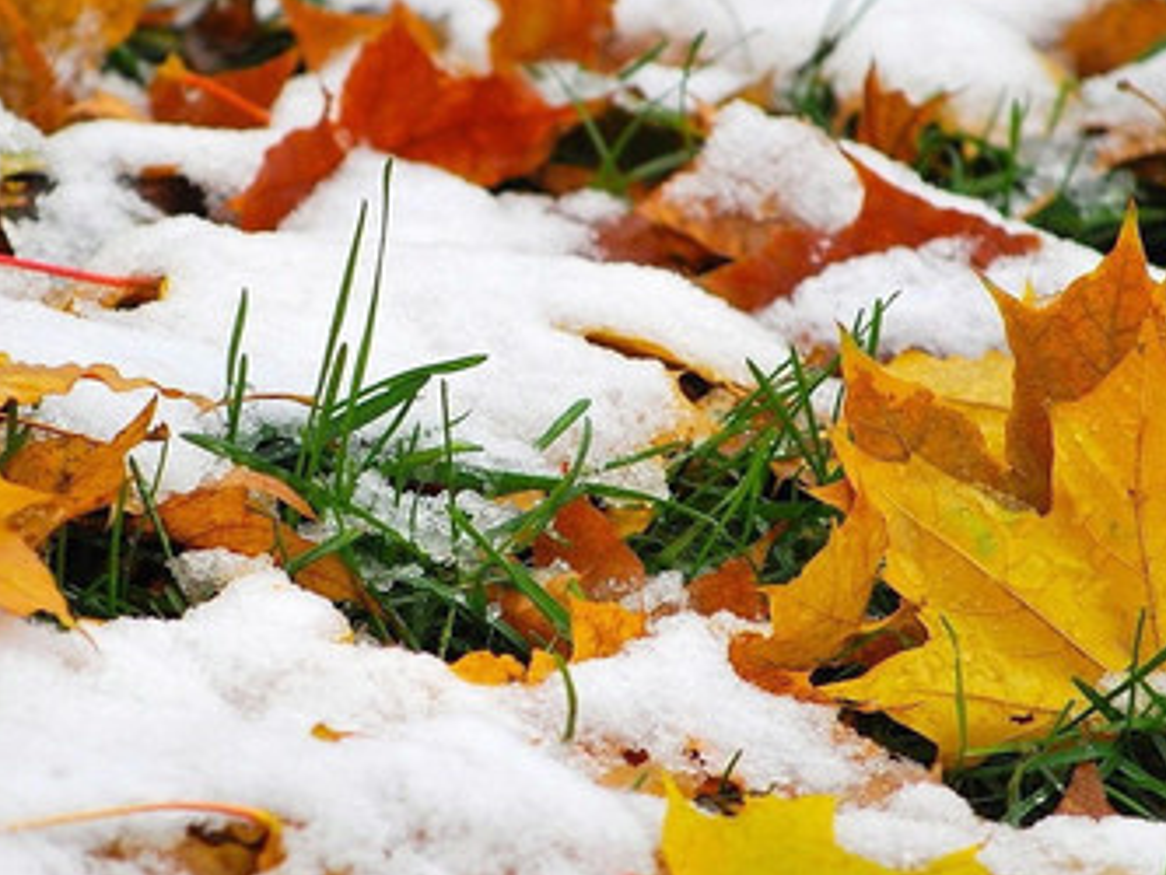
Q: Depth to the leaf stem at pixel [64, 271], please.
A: approximately 0.646 meters
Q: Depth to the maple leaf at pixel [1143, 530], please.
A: approximately 0.559 meters
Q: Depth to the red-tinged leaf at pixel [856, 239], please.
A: approximately 0.694 meters
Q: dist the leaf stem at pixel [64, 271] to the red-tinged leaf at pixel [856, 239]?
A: approximately 0.200 meters
